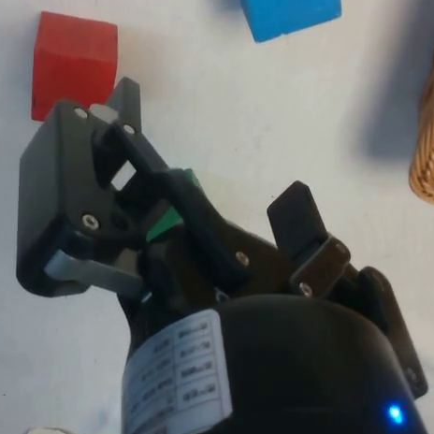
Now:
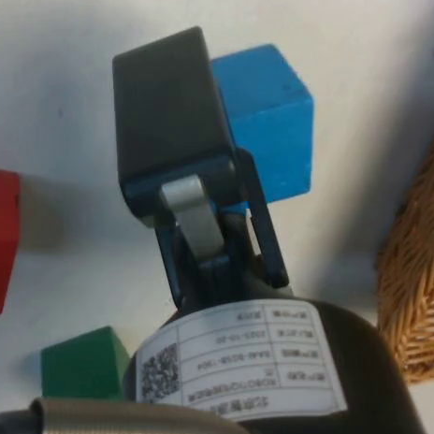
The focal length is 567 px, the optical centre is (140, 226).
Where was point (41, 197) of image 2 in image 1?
[134, 46]
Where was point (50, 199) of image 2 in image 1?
[140, 48]
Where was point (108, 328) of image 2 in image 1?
[189, 171]
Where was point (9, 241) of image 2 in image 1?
[110, 64]
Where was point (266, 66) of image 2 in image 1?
out of view
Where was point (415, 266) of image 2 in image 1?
out of view
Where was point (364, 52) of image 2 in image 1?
out of view
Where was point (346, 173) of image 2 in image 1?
[387, 18]
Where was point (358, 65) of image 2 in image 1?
out of view
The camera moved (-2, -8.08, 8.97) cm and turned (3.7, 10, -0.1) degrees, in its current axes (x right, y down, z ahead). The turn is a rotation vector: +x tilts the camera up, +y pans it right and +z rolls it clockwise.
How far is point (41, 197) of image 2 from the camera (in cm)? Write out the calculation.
Match in image 1: (134, 46)
Lens distortion: small
Without the rotation = (134, 46) rotated by (-3.7, -10, 0.1) degrees = (35, 83)
Shift in y = 83 - 197 = -114 px
Pixels from centre = 83 - 226 = -143 px
Depth = (focal length * move down - pixels from centre * move ahead) / shift = (567 * (-8.08) - (-143) * 8.97) / (-114) = (-4581.36 - (-1282.71)) / (-114) = -3298.65 / (-114) = 28.9 cm
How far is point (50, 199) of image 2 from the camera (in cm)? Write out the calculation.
Match in image 1: (140, 48)
Lens distortion: small
Without the rotation = (140, 48) rotated by (-3.7, -10, 0.1) degrees = (41, 85)
Shift in y = 85 - 199 = -114 px
Pixels from centre = 85 - 226 = -141 px
Depth = (focal length * move down - pixels from centre * move ahead) / shift = (567 * (-8.08) - (-141) * 8.97) / (-114) = (-4581.36 - (-1264.77)) / (-114) = -3316.59 / (-114) = 29.1 cm
